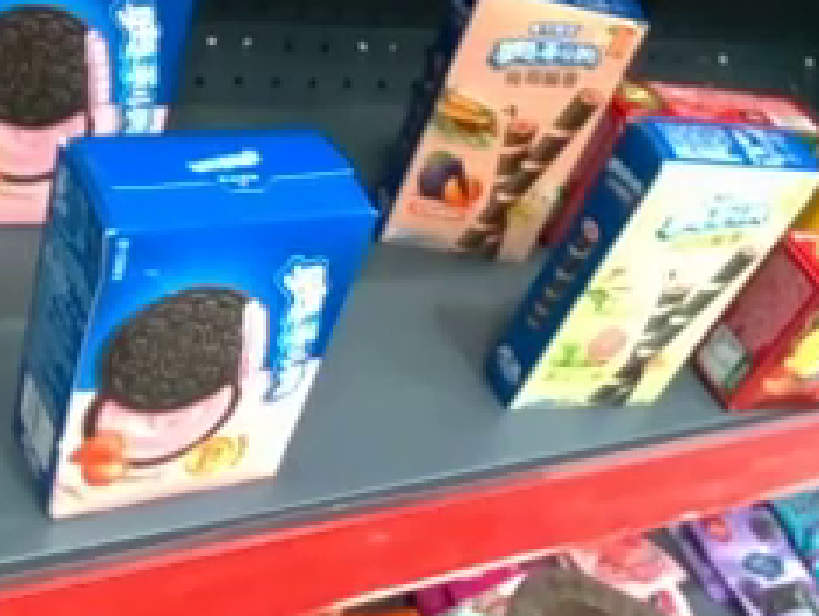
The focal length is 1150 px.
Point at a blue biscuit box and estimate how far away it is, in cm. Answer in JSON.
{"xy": [204, 222], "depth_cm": 35.5}
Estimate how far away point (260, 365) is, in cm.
41.3
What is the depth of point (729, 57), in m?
0.844
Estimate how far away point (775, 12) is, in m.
0.823
